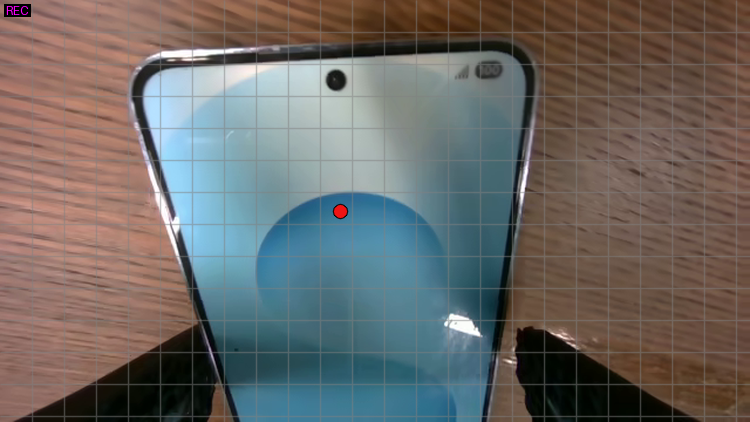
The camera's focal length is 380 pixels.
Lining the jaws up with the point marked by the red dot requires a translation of 0.6 cm left and 4.1 cm up.
